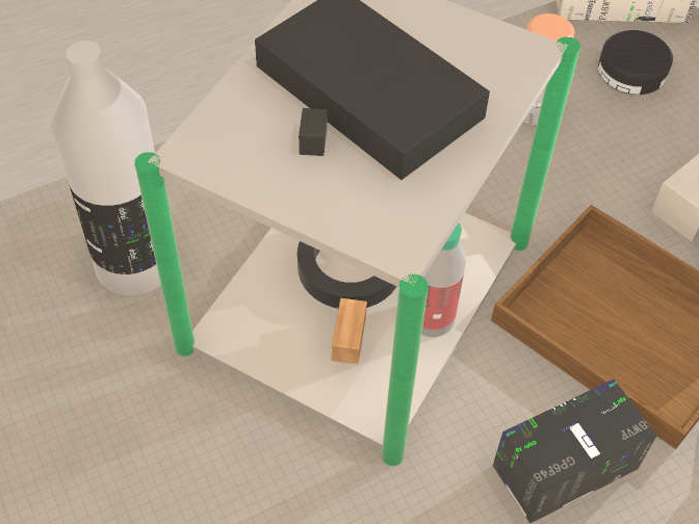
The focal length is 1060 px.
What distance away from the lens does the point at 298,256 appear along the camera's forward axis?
112.6 cm

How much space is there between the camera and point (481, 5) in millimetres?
2479

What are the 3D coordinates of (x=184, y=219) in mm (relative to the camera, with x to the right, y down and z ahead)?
(-186, -48, 1196)

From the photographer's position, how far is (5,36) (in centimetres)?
239.3

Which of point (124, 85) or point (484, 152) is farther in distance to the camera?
point (124, 85)

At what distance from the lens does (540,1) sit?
2491mm

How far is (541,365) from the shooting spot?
109.6 cm

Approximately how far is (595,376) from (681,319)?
0.136 m

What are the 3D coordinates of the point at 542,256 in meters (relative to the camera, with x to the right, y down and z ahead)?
(0.205, -0.006, 1.138)

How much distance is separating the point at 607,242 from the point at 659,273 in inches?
2.55

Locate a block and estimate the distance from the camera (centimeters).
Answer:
(348, 331), 106.5 centimeters

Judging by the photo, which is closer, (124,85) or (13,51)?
(124,85)

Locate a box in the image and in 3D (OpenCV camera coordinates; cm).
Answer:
(372, 82), at (1.9, -14.7, 87.2)

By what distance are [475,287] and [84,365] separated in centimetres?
41.7

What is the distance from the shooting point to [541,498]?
3.116 feet

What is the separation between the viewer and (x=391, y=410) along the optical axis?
36.98 inches

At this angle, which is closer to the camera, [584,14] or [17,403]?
[17,403]

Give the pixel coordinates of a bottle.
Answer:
(105, 168)

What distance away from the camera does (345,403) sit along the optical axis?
1.052m

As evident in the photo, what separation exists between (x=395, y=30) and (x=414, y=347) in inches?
10.71
